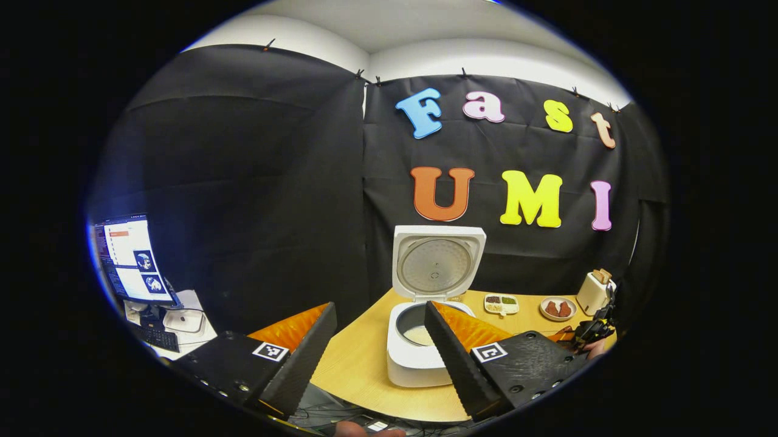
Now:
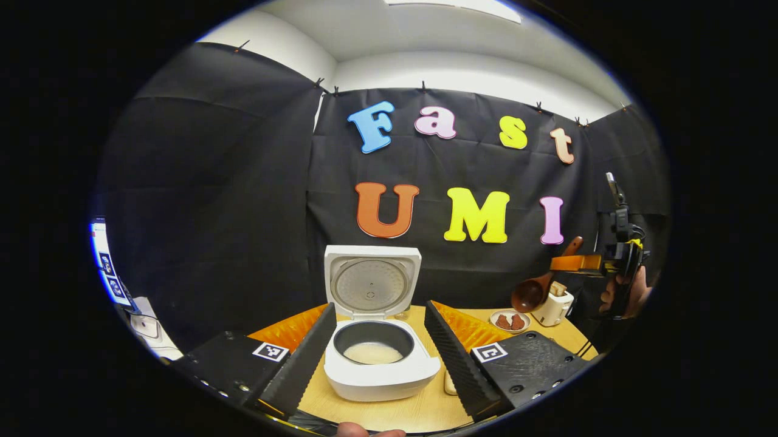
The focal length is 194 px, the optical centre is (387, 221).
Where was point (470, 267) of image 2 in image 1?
[525, 252]
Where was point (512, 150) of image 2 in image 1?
[560, 134]
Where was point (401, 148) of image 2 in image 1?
[453, 132]
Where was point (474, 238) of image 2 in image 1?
[529, 221]
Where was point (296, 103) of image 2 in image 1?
[342, 94]
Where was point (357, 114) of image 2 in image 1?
[404, 101]
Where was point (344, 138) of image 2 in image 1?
[395, 125]
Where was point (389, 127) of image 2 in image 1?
[438, 113]
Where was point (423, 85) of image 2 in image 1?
[463, 71]
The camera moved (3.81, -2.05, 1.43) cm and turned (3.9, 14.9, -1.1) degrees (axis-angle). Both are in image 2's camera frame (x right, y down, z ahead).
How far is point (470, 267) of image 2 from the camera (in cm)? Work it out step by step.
Match in image 1: (525, 252)
Lens distortion: too large to triangulate
Depth by eye ≈ 85.8 cm
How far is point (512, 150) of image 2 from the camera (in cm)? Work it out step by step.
Match in image 1: (560, 134)
Lens distortion: too large to triangulate
Depth by eye ≈ 78.7 cm
